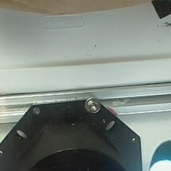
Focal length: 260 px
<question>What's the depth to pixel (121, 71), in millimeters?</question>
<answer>296</answer>
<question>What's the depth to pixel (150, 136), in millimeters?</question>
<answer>309</answer>
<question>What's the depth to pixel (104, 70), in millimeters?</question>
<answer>295</answer>
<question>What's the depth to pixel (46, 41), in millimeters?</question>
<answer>288</answer>
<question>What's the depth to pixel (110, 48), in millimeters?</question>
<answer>295</answer>
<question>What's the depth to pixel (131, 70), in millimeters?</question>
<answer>297</answer>
